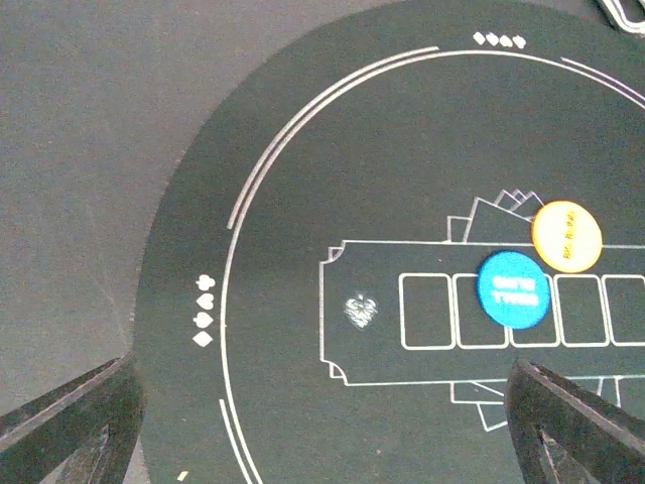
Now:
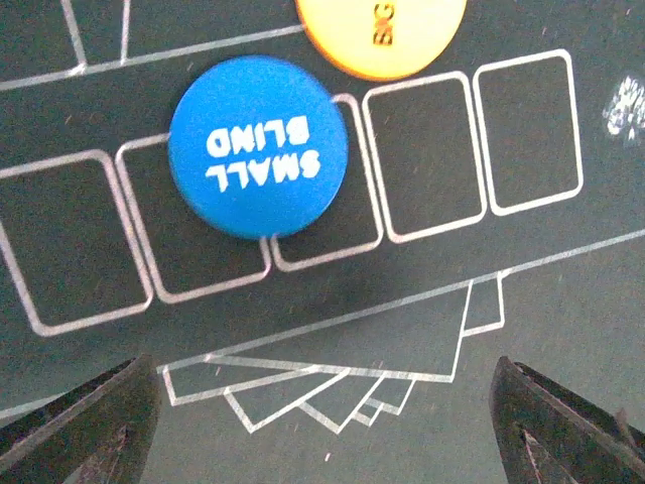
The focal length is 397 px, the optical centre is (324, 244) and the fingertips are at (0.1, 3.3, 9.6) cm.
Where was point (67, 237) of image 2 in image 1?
[426, 307]
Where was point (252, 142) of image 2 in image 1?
[510, 284]
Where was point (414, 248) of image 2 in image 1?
[574, 351]
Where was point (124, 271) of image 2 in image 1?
[445, 328]
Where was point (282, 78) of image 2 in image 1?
[525, 262]
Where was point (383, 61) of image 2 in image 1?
[565, 264]
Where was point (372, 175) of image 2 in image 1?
[556, 312]
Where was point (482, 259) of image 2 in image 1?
[607, 366]
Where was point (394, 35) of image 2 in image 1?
[570, 255]
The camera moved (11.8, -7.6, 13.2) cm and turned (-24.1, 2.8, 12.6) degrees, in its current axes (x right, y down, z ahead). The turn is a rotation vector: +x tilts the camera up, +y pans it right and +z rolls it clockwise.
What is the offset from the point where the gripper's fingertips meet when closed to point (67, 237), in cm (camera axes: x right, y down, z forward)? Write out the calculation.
In image 1: (426, 307)
Lens distortion: small
Corrected for the turn = (426, 307) rotated by (24.1, -2.8, -12.6) degrees = (401, 116)
Disparity in x = 401 - 67 = 334 px
Pixels from centre = 401 - 324 = 77 px
Depth = (focal length * move right - pixels from centre * move ahead) / disparity = (397 * 11.8 - 77 * 13.2) / 334 = (4684.6 - 1016.4) / 334 = 3668.2 / 334 = 11.0 cm
Right of the camera = (x - centre x) * depth / focal length = (67 - 324) * 11.0 / 397 = -7.1 cm
Down from the camera = (y - centre y) * depth / focal length = (237 - 244) * 11.0 / 397 = -0.2 cm
Offset = (right, down, depth) - fingertips = (-7.1, -0.2, 11.0) - (0.1, 3.3, 9.6) = (-7.2, -3.5, 1.4) cm
Would closing now pinch that exact spot? no
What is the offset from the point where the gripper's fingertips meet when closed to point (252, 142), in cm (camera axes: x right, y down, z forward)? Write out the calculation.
In image 1: (510, 284)
Lens distortion: small
Corrected for the turn = (510, 284) rotated by (24.1, -2.8, -12.6) degrees = (484, 72)
Disparity in x = 484 - 252 = 232 px
Pixels from centre = 484 - 324 = 160 px
Depth = (focal length * move right - pixels from centre * move ahead) / disparity = (397 * 11.8 - 160 * 13.2) / 232 = (4684.6 - 2112) / 232 = 2572.6 / 232 = 11.1 cm
Right of the camera = (x - centre x) * depth / focal length = (252 - 324) * 11.1 / 397 = -2.0 cm
Down from the camera = (y - centre y) * depth / focal length = (142 - 244) * 11.1 / 397 = -2.9 cm
Offset = (right, down, depth) - fingertips = (-2.0, -2.9, 11.1) - (0.1, 3.3, 9.6) = (-2.1, -6.2, 1.5) cm
Would closing now pinch that exact spot? no
